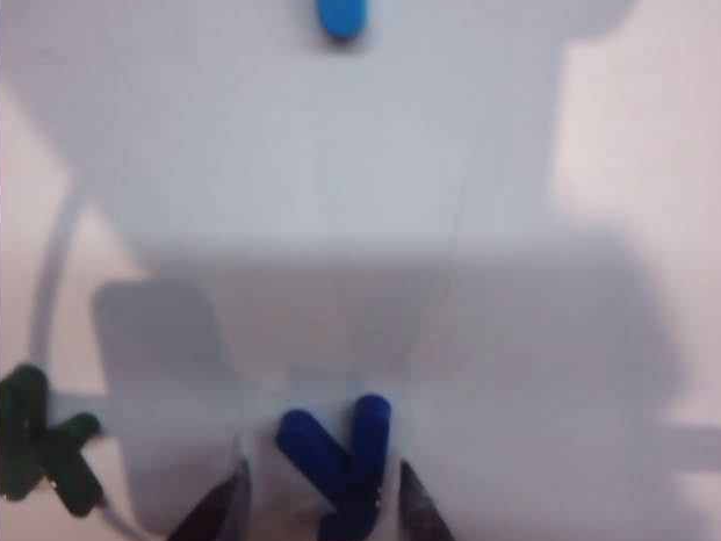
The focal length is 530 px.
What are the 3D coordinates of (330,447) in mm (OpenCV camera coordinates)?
(-6, 35, 106)

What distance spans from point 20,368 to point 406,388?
0.08 m

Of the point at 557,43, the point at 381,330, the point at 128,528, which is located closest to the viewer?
the point at 557,43

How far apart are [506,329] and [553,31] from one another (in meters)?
0.05

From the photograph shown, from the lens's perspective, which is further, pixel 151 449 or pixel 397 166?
pixel 151 449

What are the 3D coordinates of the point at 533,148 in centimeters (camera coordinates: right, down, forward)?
(2.8, -2.0, 8.4)

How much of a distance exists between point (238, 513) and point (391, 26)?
80 millimetres

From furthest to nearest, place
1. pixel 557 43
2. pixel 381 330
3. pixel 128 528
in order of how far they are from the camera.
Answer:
pixel 128 528, pixel 381 330, pixel 557 43

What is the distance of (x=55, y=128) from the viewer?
3.51 inches

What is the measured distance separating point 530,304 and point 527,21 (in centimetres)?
4.6

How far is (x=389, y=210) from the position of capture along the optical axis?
0.295ft

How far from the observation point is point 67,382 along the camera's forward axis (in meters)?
0.11

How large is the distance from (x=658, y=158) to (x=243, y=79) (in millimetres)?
67

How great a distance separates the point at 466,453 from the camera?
10.7 centimetres

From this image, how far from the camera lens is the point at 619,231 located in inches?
3.47

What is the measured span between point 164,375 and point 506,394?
6.7cm

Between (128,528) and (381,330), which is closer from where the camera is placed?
(381,330)

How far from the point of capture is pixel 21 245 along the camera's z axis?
98 millimetres

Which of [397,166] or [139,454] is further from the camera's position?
[139,454]

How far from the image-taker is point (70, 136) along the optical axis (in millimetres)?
89

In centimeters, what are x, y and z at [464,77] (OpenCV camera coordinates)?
(1.6, -3.0, 8.1)

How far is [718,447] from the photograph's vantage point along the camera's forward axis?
4.01 inches

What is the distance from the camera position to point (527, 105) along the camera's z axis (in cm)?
8.2
